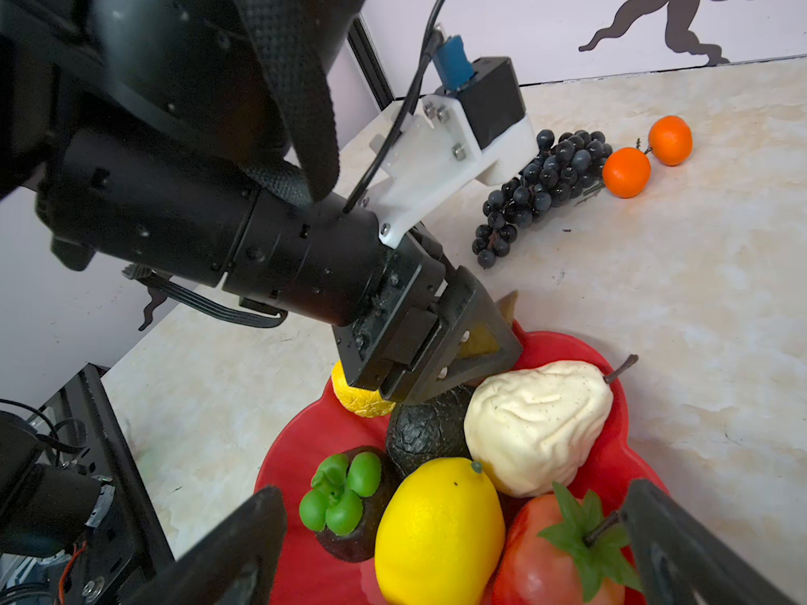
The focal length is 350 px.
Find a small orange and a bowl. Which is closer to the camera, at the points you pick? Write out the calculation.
Small orange: pixel (669, 139), depth: about 33.5 cm
Bowl: pixel (322, 587), depth: about 22.4 cm
Depths: 22.4 < 33.5
Closer to the camera: bowl
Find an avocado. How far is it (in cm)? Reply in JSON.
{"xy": [427, 426], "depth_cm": 22.3}
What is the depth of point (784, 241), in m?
0.267
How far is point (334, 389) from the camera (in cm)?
27.5
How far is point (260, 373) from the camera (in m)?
0.396
